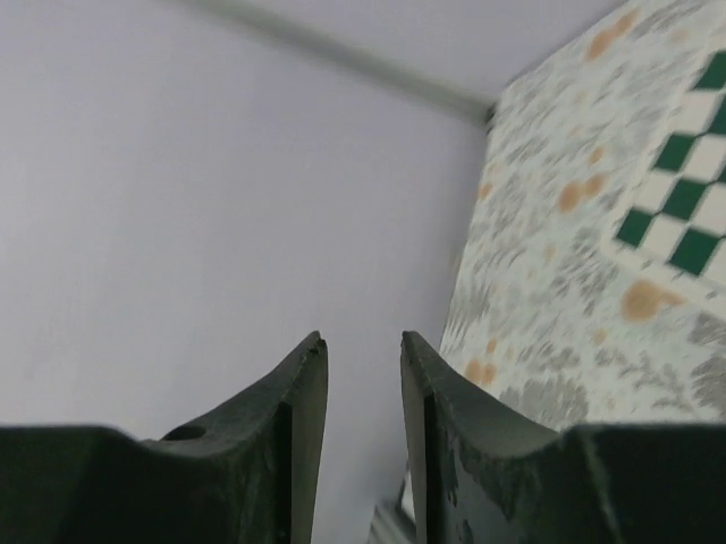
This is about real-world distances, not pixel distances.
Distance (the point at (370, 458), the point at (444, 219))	17.5 in
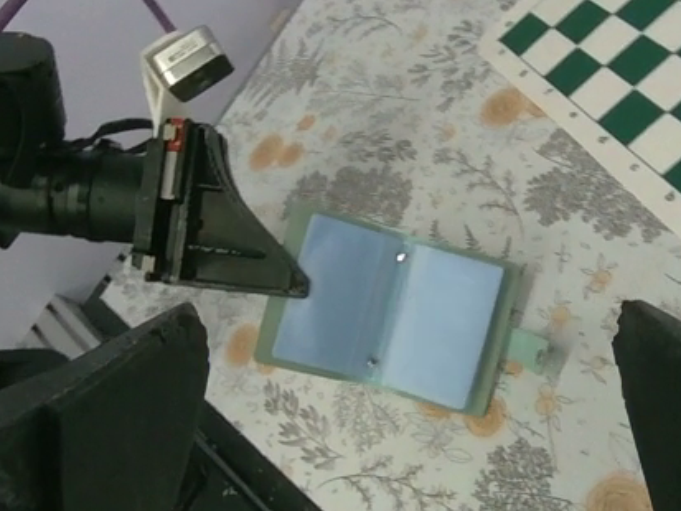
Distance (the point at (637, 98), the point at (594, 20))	3.8 in
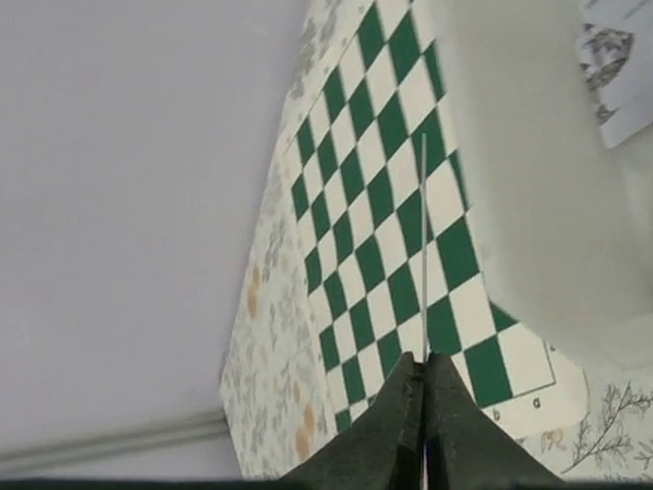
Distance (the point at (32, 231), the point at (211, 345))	11.6 in
